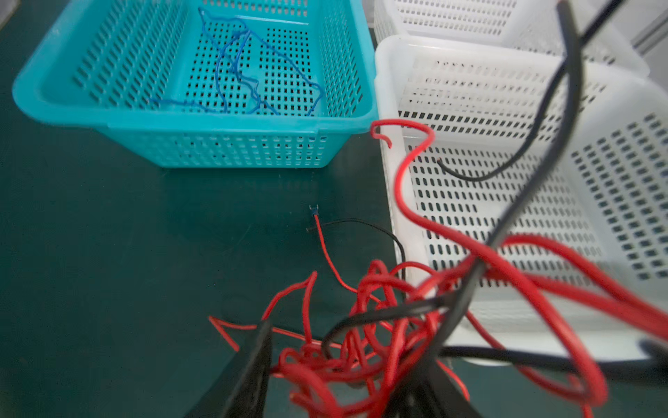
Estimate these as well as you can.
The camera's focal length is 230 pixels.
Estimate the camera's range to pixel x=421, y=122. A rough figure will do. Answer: About 12 inches
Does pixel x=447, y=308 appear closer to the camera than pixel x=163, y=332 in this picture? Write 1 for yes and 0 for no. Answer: 1
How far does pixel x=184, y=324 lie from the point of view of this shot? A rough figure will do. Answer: About 8 inches
